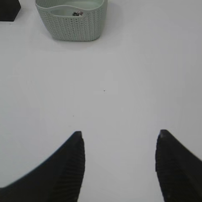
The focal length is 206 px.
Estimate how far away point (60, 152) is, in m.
0.092
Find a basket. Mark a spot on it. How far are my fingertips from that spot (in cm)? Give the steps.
Where the fingertips would meet: at (119, 136), depth ≈ 12.1 cm
Basket: at (72, 18), depth ≈ 44.0 cm
Forward = object depth - fingertip depth = 44.0 - 12.1 = 31.9 cm
Right of the fingertips ≈ -10.2 cm
Down from the fingertips ≈ -18.3 cm
Distance = √(forward² + right² + down²) = √(31.9² + (-10.2)² + (-18.3)²) = 38.2 cm
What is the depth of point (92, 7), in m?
0.603
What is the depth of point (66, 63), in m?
0.460
